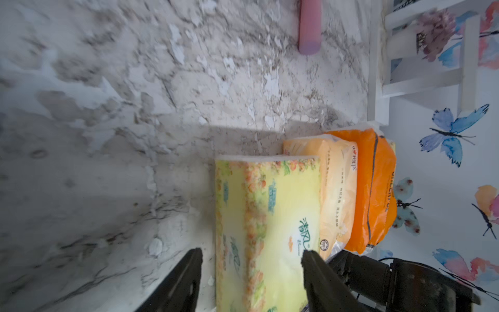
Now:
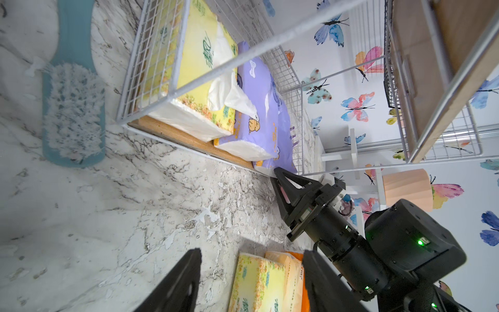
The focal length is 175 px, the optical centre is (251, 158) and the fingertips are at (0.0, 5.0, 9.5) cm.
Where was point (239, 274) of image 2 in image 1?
[219, 196]
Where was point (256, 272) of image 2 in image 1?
[243, 191]
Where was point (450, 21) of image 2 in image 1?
out of view
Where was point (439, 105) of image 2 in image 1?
out of view
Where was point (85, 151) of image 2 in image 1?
out of view
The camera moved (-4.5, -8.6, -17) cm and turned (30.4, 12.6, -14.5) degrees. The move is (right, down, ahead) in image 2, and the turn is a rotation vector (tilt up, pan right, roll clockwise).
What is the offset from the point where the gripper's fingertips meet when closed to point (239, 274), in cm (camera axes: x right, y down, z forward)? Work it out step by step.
Same point in image 1: (219, 196)
Lens distortion: small
Corrected for the turn = (219, 196) rotated by (-30.4, -12.6, 14.5) degrees = (130, 307)
Shift in x = 130 - 239 = -109 px
Pixels from centre = 130 - 251 = -121 px
Depth = (focal length * move right - pixels from centre * move ahead) / shift = (175 * (-4.5) - (-121) * (-17)) / (-109) = (-787.5 - 2057) / (-109) = -2844.5 / (-109) = 26.1 cm
Right of the camera: about -1.9 cm
Down from the camera: about 16.1 cm
From the fingertips = (right, down, depth) - fingertips = (-1.9, 16.1, 26.1) - (0.0, 5.0, 9.5) = (-1.9, 11.1, 16.6) cm
Would closing now pinch that exact spot? no
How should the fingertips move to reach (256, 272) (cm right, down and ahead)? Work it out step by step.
Same point in image 1: (243, 191)
Lens distortion: small
Corrected for the turn = (243, 191) rotated by (-30.4, -12.6, 14.5) degrees = (168, 304)
Shift in x = 168 - 256 = -88 px
Pixels from centre = 168 - 251 = -83 px
Depth = (focal length * move right - pixels from centre * move ahead) / shift = (175 * (-4.5) - (-83) * (-17)) / (-88) = (-787.5 - 1411) / (-88) = -2198.5 / (-88) = 25.0 cm
Right of the camera: about 0.7 cm
Down from the camera: about 15.1 cm
From the fingertips = (right, down, depth) - fingertips = (0.7, 15.1, 25.0) - (0.0, 5.0, 9.5) = (0.7, 10.1, 15.5) cm
Would closing now pinch that exact spot? no
